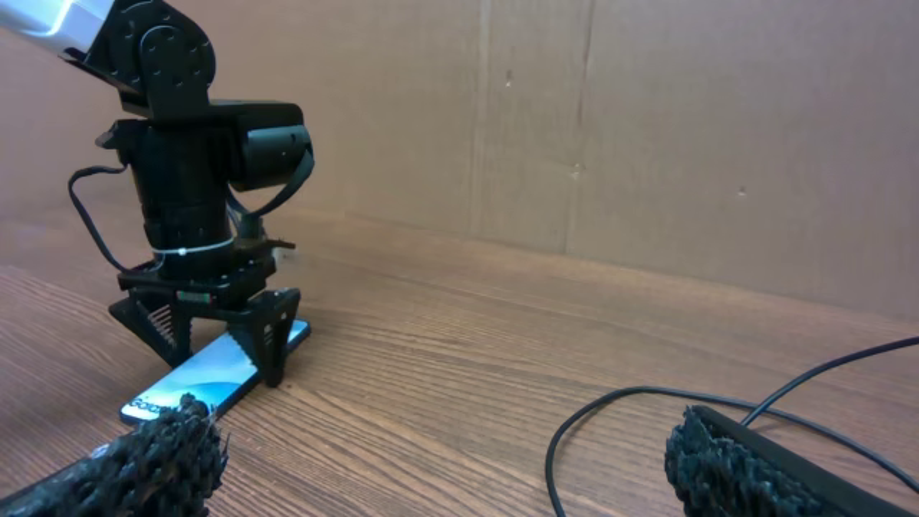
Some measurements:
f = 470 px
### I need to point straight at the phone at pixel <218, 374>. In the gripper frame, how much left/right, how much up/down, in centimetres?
To line the gripper up with the phone at pixel <218, 374> in its own frame, it should move 20.2 cm to the left and 18.2 cm down.

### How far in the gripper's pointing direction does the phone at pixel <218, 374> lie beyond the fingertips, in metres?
Counting only the direction the gripper points, the phone at pixel <218, 374> is ahead of the jaw tips by 0.242 m.

